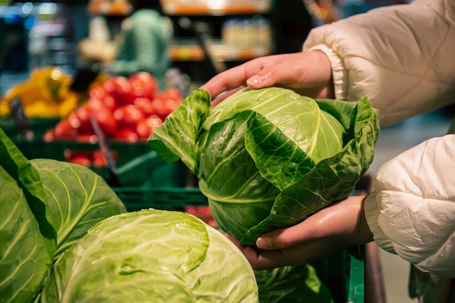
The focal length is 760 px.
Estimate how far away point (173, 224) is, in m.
0.84
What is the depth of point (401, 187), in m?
0.89
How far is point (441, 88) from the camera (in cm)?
104.0
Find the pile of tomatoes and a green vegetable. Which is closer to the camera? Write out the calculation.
Pile of tomatoes: pixel (119, 110), depth ≈ 162.0 cm
Green vegetable: pixel (270, 155), depth ≈ 89.7 cm
Depths: 89.7 < 162.0
Answer: green vegetable
